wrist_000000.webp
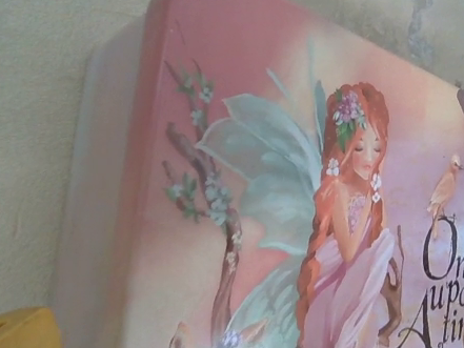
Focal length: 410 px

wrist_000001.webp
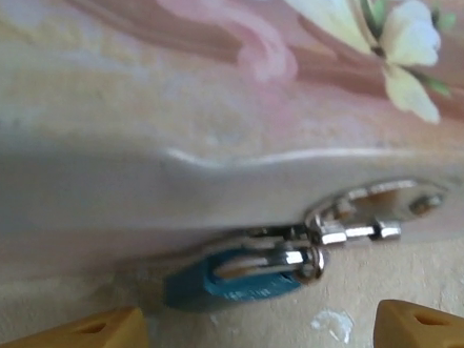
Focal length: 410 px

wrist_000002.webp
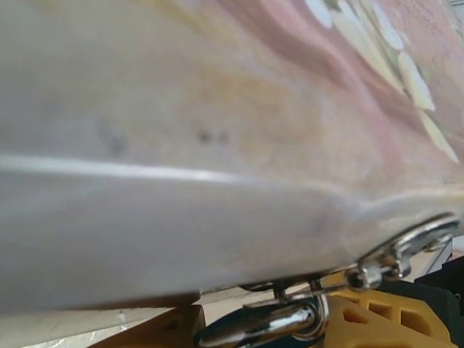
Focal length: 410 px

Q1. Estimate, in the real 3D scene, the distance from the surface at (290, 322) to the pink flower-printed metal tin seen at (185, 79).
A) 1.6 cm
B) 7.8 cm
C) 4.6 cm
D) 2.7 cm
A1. C

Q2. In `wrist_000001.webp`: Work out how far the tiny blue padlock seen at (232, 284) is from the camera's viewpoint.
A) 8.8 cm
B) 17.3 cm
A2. A

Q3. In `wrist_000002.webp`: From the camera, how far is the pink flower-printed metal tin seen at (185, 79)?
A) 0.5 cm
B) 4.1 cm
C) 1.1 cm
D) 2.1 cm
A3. B

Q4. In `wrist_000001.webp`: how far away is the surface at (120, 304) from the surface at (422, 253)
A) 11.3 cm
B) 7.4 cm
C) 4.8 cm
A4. A

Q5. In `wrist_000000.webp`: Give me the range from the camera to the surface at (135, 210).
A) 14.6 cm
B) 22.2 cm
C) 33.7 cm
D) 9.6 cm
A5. D

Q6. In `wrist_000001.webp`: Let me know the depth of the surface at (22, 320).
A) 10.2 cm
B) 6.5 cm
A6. A

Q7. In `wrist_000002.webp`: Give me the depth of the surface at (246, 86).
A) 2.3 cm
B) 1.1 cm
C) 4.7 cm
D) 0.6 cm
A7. C

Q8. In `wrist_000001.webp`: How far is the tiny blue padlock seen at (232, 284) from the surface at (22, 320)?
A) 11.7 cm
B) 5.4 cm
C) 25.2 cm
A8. B

